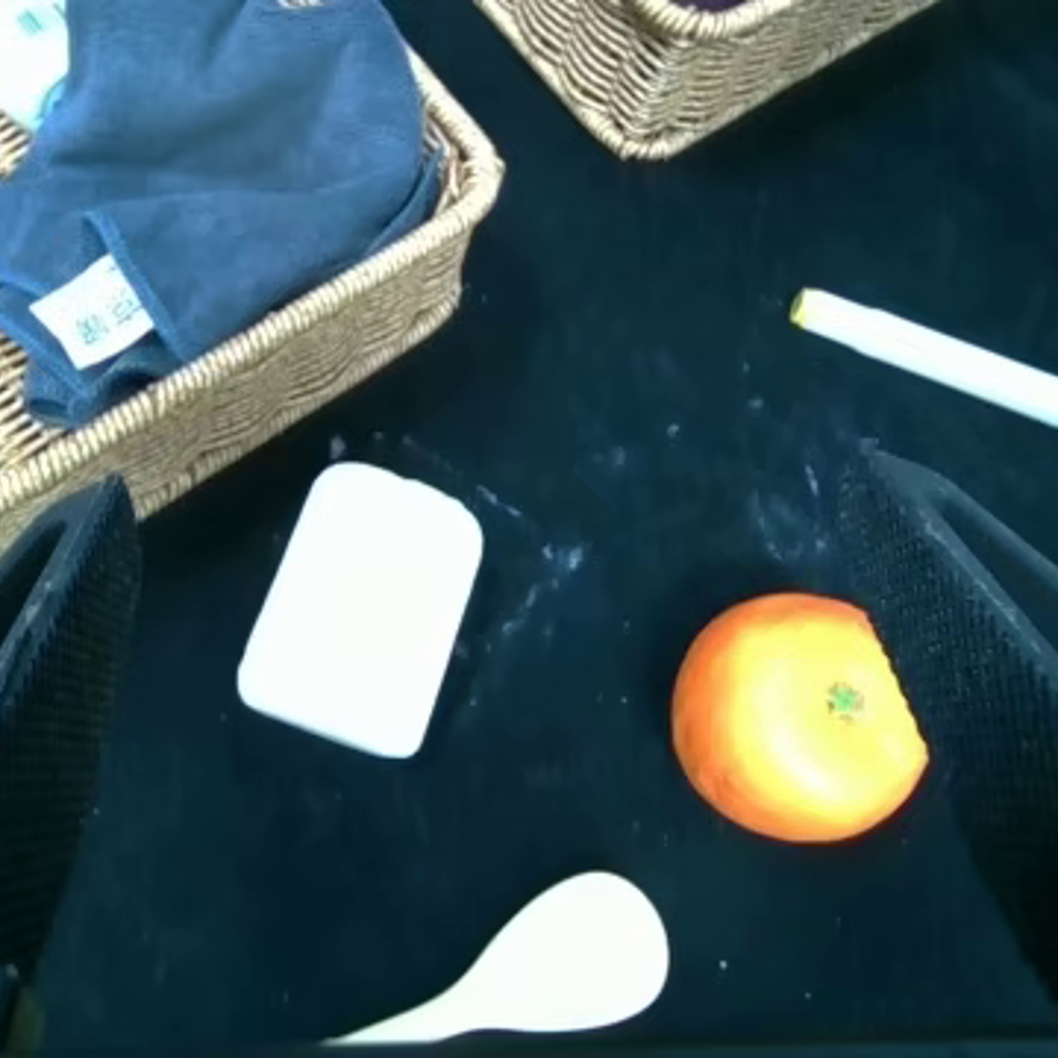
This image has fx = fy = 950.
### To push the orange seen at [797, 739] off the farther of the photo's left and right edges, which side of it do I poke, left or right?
Right.

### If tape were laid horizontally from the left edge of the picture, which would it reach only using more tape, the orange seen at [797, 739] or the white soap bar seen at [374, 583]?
The orange.

